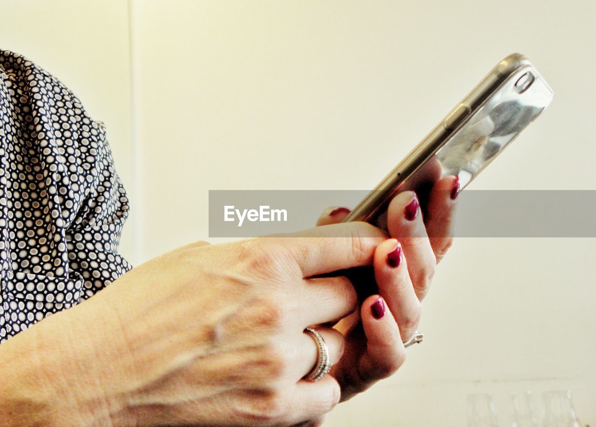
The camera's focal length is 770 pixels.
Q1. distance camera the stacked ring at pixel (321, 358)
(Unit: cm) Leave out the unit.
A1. 30.4

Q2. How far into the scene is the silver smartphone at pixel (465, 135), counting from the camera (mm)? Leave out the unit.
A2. 333

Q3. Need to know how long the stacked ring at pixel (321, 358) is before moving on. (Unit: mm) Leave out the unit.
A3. 19

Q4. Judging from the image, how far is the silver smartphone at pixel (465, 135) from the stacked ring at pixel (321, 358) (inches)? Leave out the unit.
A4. 4.5

